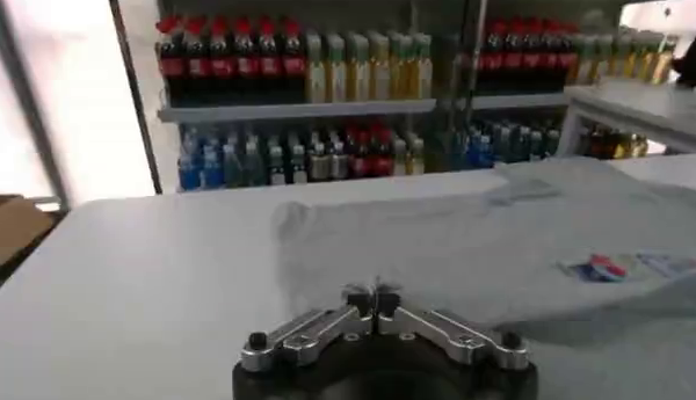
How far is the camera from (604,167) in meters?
0.608

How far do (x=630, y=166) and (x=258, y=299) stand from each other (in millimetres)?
631

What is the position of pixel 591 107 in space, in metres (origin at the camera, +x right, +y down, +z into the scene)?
(0.746, -0.285, 1.168)

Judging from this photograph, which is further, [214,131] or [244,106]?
[214,131]

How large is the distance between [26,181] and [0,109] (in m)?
0.333

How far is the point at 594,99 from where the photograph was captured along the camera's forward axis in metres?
1.117

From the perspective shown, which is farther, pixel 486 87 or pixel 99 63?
pixel 99 63

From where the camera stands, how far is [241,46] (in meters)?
1.147

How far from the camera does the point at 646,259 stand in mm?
393

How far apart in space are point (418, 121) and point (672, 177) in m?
0.972

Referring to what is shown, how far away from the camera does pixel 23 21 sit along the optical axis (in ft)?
4.989

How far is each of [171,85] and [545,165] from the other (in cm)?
105.7

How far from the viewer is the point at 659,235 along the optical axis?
0.435 metres

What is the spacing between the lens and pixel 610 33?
4.653ft

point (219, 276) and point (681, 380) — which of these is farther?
point (219, 276)

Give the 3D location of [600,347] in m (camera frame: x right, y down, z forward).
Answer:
(0.193, 0.113, 0.289)

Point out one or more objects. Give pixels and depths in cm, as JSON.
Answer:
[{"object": "shirt", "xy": [499, 238], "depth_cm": 42.6}]

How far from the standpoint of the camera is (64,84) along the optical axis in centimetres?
163.5
